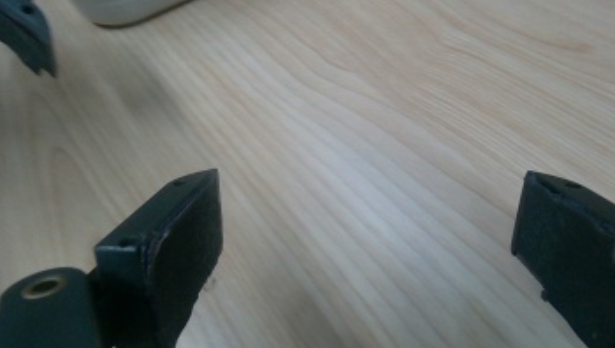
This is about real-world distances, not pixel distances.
Point <229, 327> lies at a distance from point <116, 65> of about 15.8 centimetres.
The picture puts point <44, 134> at a depth of 18.5 centimetres.
From where the picture was taken, point <116, 65> is about 21.0 centimetres away.
Measured in 3D, the distance from point <208, 326> to point <257, 225> is 3.7 centimetres.
The z-distance from the camera to point <257, 225> is 14.2 centimetres.
The distance from the camera to point <208, 326> is 12.3 centimetres.
